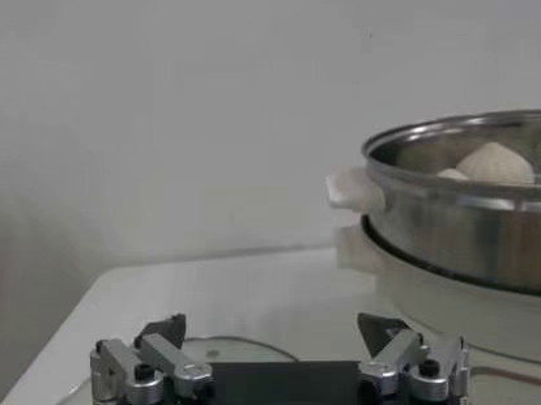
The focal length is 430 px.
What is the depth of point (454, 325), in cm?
31.0
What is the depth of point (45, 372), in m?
0.499
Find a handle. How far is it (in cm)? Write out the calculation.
Pixel: (356, 194)
Edge pixels: (327, 190), (380, 190)
Size in the image = 380 - 327 = 53 px
Real size ≈ 4.6 cm
Distance = focal length · real size / size in the image = 430 · 4.6 / 53 = 37.3 cm
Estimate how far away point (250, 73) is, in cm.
63.8
